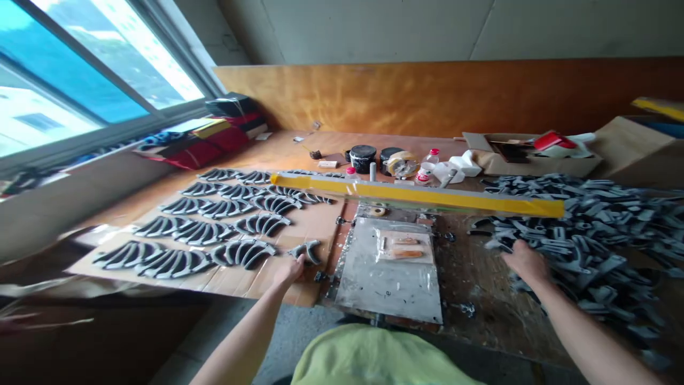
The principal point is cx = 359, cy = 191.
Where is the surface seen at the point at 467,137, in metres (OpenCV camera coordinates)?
(0.486, -0.325, 0.750)

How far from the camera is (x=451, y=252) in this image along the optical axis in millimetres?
530

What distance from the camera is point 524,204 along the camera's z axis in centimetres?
13.2

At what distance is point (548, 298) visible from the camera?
0.312 meters

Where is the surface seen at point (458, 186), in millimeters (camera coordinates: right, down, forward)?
(457, -36, 771)

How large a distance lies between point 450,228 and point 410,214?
0.152 m

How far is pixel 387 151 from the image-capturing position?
2.472ft

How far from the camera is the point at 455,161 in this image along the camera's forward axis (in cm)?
82.1

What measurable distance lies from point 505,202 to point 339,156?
0.947 meters

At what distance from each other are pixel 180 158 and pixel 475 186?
144.4 centimetres

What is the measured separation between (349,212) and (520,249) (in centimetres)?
51.0

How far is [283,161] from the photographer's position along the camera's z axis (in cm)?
97.8

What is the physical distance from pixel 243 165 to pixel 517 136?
138.5cm

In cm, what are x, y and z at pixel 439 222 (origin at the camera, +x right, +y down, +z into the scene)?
(30.0, 15.3, 62.7)

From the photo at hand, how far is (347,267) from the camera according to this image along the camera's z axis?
45.0 cm

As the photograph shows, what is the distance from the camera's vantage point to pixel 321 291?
1.534ft

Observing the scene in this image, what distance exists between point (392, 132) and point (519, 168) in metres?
0.758

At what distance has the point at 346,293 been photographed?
1.324 feet
